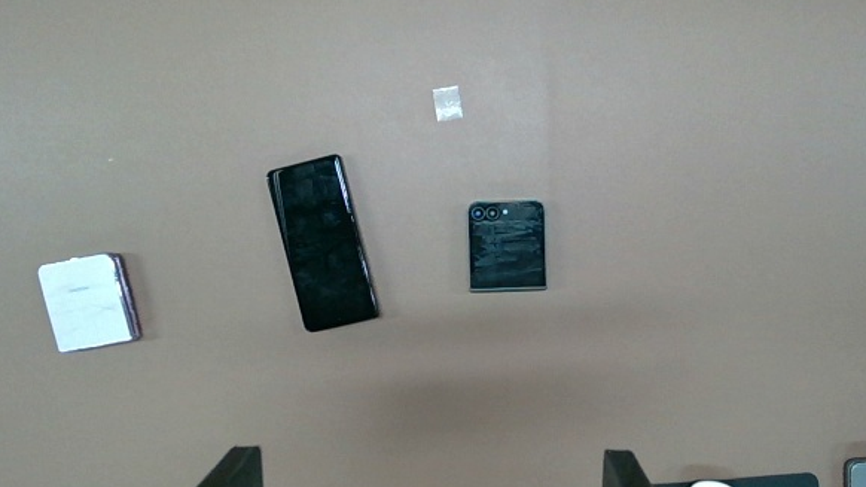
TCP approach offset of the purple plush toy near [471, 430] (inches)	Not found.
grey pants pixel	Not found.
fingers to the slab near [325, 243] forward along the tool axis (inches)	14.9
